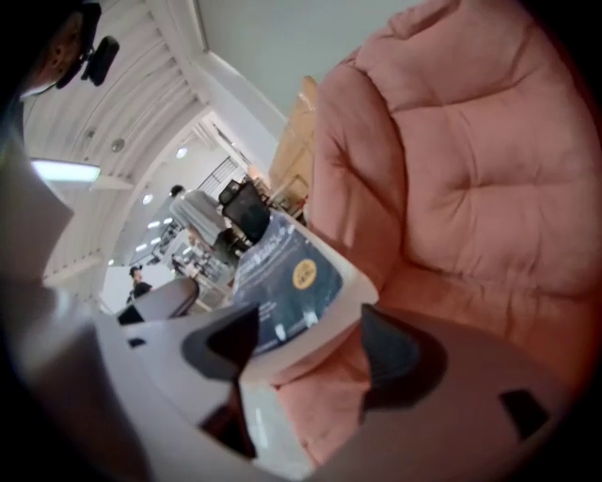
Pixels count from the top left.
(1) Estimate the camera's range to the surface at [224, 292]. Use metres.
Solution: Looks like 2.39 m.
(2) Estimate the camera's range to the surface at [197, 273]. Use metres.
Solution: Looks like 2.12 m.
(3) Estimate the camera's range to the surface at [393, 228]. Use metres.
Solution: Looks like 0.22 m.
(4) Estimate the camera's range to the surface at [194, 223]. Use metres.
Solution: Looks like 1.22 m.
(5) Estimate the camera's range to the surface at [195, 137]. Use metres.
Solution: Looks like 4.47 m.
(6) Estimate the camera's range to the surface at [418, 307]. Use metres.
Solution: Looks like 0.16 m.
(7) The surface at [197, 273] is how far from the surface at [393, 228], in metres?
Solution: Roughly 2.91 m.
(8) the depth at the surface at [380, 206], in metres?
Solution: About 0.22 m.
